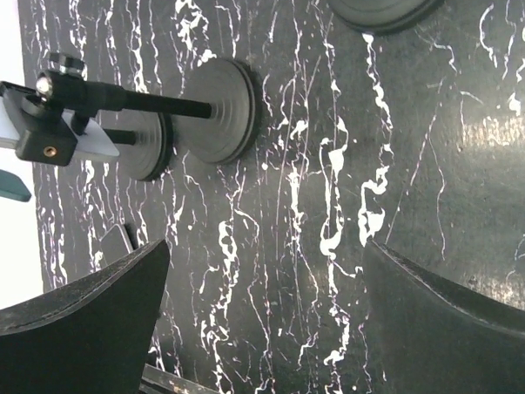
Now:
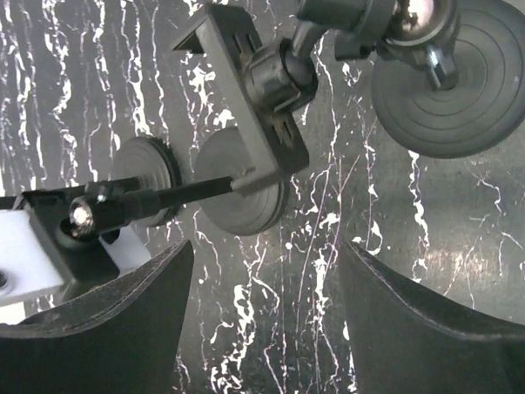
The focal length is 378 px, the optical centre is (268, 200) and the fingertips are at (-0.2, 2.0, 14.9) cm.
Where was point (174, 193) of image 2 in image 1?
[144, 97]
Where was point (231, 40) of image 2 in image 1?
out of view
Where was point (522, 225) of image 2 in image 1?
[479, 78]
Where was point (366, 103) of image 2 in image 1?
[322, 3]
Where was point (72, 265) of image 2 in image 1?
[32, 127]
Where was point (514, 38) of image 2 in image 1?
out of view
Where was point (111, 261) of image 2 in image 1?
[73, 136]
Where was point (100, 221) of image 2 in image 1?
[61, 92]
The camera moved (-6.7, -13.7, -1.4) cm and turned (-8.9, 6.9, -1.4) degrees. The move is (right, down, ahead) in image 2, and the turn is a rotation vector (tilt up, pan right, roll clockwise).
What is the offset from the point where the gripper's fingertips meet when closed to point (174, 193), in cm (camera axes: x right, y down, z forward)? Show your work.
Same point in image 1: (144, 97)
Lens distortion: small
Without the rotation = (144, 97) rotated by (8.9, -6.9, 1.4) degrees = (85, 19)
Parallax in y = 19 - 193 = -174 px
Pixels from centre = 19 - 200 = -181 px
Depth = (focal length × move down - pixels from centre × move ahead) / parallax = (378 × (-13.7) - (-181) × (-1.4)) / (-174) = (-5178.6 - 253.4) / (-174) = -5432 / (-174) = 31.2 cm
Right of the camera = (x - centre x) × depth / focal length = (174 - 268) × 31.2 / 378 = -7.8 cm
Down from the camera = (y - centre y) × depth / focal length = (193 - 200) × 31.2 / 378 = -0.6 cm
Offset = (right, down, depth) - fingertips = (-7.8, -0.6, 31.2) - (-0.2, 2.0, 14.9) = (-7.6, -2.6, 16.3) cm
Between the fingers? no
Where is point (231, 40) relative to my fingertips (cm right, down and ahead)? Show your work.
Same point in image 1: out of view, so can't triangulate
Depth by eye ≈ 14.0 cm
Right of the camera = (x - centre x) × depth / focal length = (231 - 268) × 14.0 / 378 = -1.4 cm
Down from the camera = (y - centre y) × depth / focal length = (40 - 200) × 14.0 / 378 = -5.9 cm
Offset = (right, down, depth) - fingertips = (-1.4, -5.9, 14.0) - (-0.2, 2.0, 14.9) = (-1.2, -7.9, -0.9) cm
Between the fingers? no
